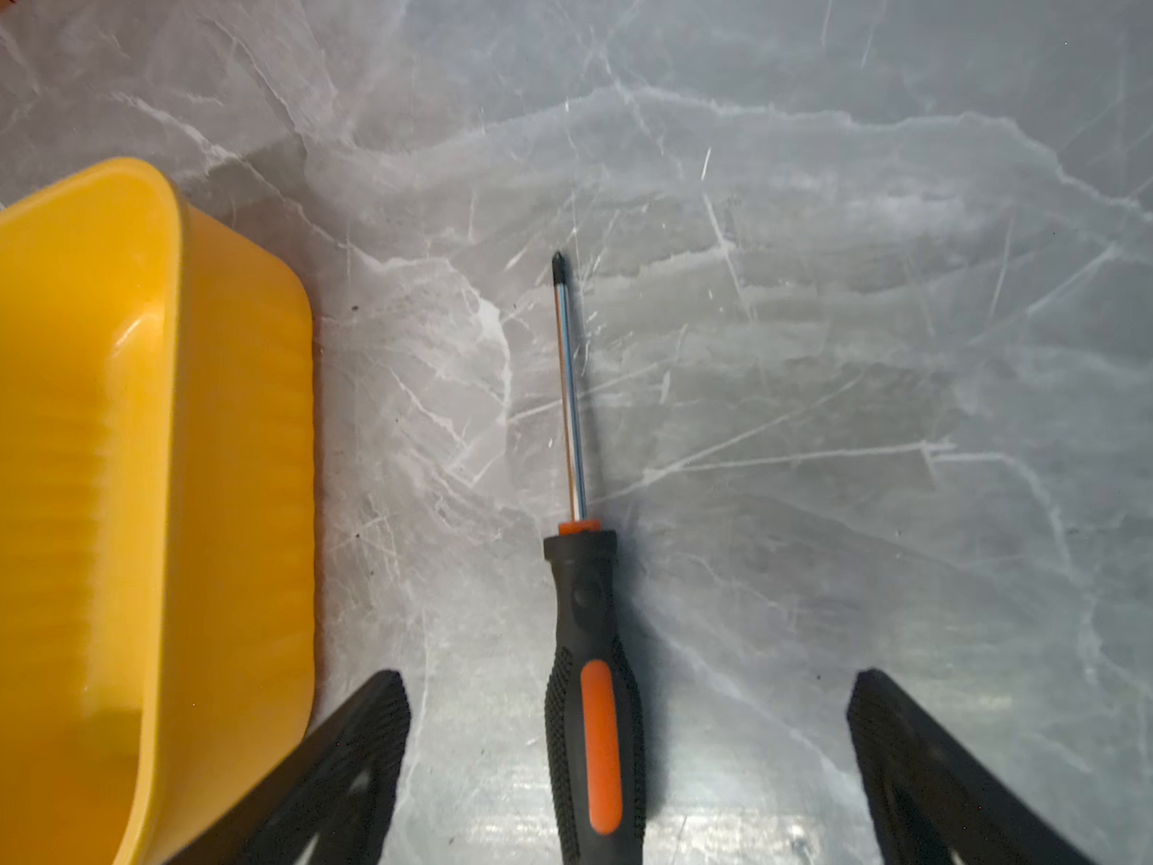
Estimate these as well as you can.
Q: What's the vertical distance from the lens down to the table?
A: Approx. 171 millimetres
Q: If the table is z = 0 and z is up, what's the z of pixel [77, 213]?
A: Approx. 57 millimetres
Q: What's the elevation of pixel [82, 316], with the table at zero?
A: Approx. 25 millimetres
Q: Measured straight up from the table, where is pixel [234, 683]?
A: Approx. 42 millimetres
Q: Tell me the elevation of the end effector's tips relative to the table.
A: Approx. 73 millimetres
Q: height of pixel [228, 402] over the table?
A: Approx. 47 millimetres
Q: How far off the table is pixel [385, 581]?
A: Approx. 0 millimetres
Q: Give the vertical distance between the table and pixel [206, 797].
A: Approx. 48 millimetres
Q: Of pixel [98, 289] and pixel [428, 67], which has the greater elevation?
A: Pixel [98, 289]
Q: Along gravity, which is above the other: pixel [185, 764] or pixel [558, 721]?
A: Pixel [185, 764]
